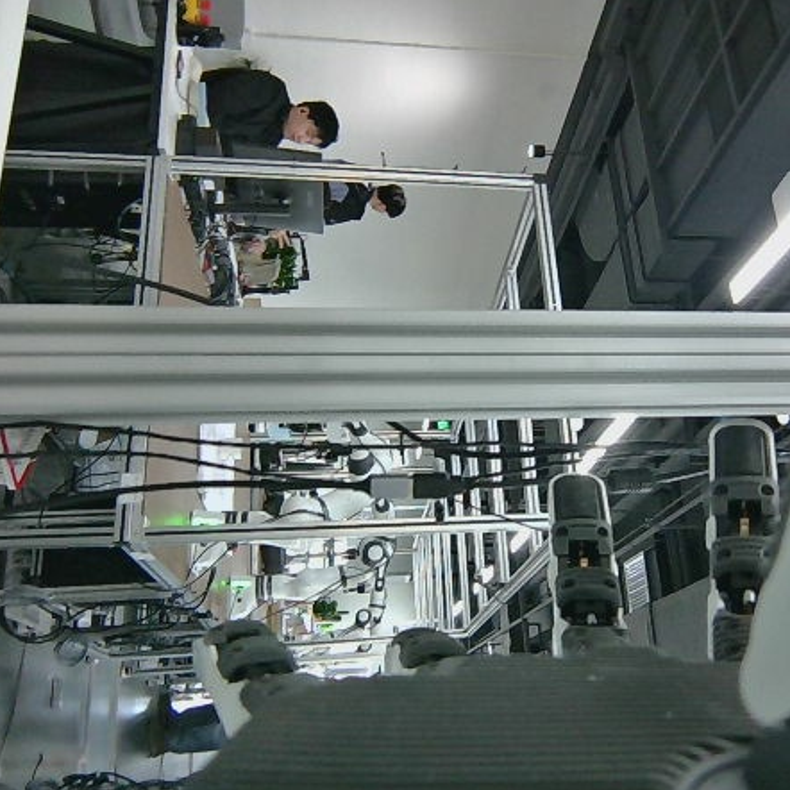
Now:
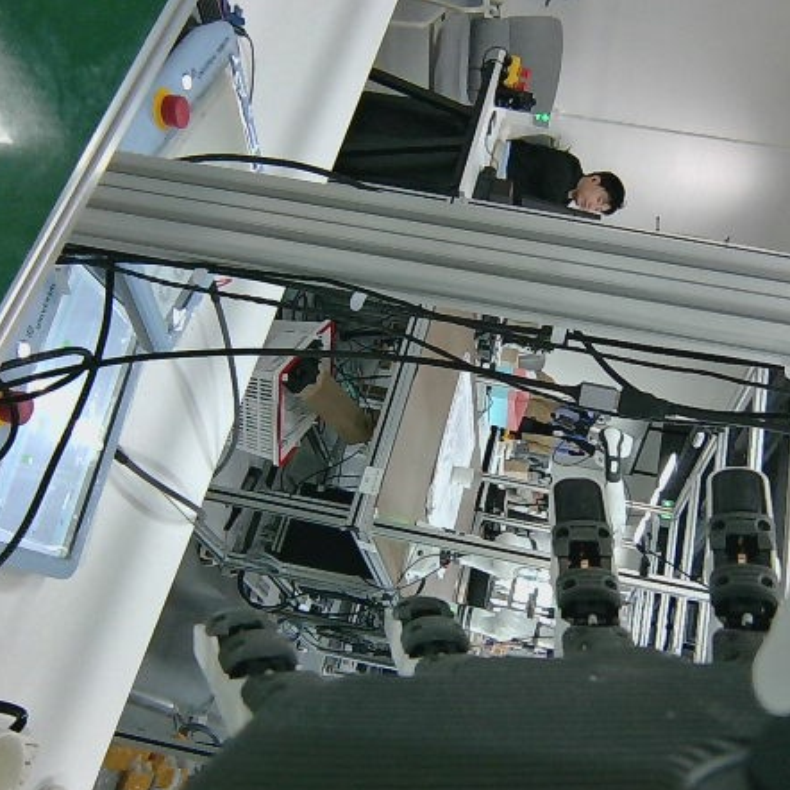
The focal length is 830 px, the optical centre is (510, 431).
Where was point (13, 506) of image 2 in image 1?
out of view
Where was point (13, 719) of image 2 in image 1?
out of view
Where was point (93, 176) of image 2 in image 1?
out of view
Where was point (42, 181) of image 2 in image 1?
out of view
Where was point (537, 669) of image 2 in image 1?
on the gripper
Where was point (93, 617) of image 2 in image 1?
out of view
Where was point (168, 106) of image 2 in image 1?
out of view
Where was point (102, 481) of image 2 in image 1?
out of view
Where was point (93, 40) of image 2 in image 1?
out of view
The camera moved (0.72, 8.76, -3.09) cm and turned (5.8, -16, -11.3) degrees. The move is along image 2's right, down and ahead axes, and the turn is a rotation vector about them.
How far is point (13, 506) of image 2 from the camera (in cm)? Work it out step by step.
Match in image 1: out of view, so can't triangulate
Estimated depth ~ 69.3 cm
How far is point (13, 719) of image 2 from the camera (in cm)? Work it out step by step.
Match in image 1: out of view, so can't triangulate
Estimated depth ~ 76.1 cm
